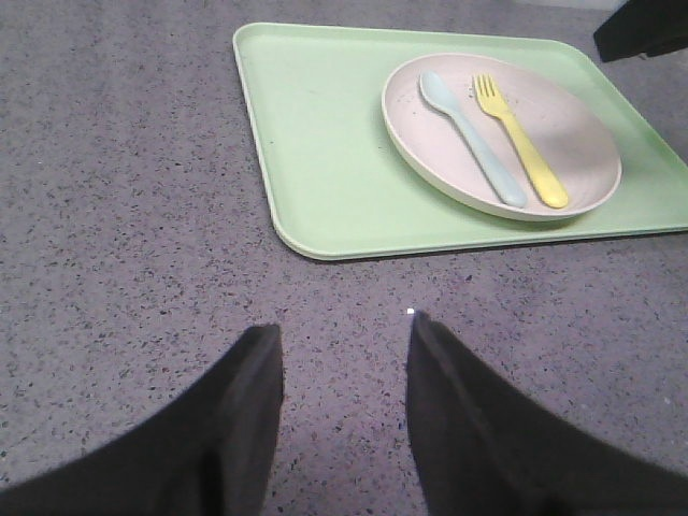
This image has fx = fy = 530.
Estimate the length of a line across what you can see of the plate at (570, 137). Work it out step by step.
Real size ≈ 19.4 cm
Edge pixels: (382, 97), (619, 180)
Size in pixels = √((619 − 382)² + (180 − 97)²) = 251 px
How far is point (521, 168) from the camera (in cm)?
43.3
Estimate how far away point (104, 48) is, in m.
0.432
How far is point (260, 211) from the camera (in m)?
0.353
